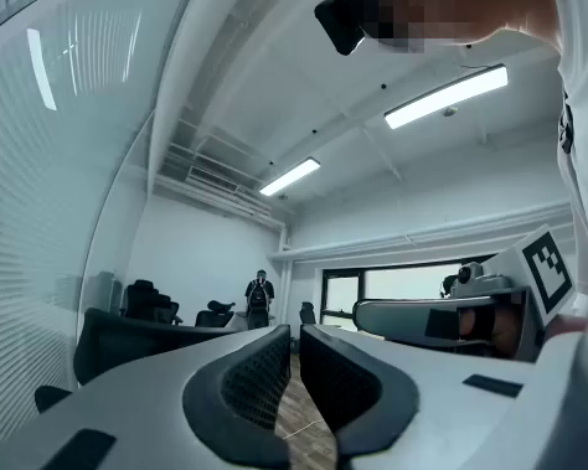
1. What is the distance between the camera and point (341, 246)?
Close to 3.2 m.
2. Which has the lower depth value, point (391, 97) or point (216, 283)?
Point (391, 97), by the look of it.
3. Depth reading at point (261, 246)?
I'd estimate 4.3 m.
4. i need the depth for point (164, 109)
1.3 m, roughly.
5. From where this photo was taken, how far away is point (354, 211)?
3.4 m from the camera.
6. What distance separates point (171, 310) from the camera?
It's 2.2 m away.
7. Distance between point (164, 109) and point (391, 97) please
Approximately 2.4 m.
